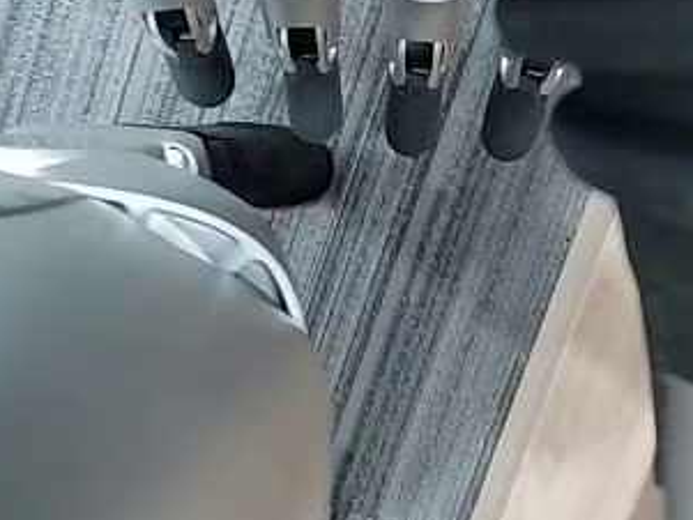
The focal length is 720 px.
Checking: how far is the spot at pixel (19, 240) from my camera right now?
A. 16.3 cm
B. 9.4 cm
A.
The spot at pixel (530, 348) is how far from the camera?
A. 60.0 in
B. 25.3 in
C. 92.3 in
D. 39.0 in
B.
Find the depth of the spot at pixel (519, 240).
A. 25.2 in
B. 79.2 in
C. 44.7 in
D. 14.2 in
A.
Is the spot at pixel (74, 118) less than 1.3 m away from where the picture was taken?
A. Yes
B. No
A.
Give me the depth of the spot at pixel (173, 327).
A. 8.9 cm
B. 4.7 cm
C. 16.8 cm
C.
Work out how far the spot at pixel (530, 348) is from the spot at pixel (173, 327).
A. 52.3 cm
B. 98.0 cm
A.
